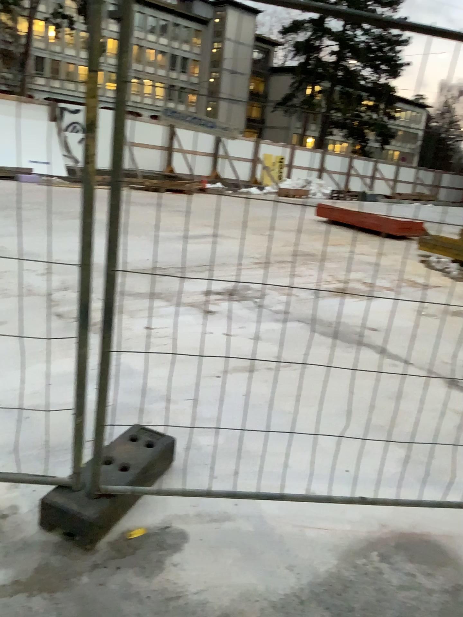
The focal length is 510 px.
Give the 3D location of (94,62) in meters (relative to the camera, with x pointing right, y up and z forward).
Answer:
(-0.42, 0.74, 1.58)

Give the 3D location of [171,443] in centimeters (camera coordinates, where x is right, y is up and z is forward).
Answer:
(-29, -70, 252)

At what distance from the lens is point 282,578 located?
1911 mm

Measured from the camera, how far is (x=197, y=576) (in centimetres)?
187

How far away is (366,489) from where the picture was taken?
2494 millimetres

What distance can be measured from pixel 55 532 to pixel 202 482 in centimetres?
73

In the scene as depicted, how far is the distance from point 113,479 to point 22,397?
985mm

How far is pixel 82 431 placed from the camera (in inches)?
85.4

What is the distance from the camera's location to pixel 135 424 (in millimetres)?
2545

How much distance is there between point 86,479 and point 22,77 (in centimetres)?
148

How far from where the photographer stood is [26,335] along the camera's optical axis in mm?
3625

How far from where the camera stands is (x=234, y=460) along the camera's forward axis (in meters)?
2.59

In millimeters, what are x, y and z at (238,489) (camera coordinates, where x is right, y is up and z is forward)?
(38, -885, 2414)

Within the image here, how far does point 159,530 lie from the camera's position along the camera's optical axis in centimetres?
207

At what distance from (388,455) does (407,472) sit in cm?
12

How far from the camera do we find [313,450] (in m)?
2.64

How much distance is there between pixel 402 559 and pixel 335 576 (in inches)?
13.1
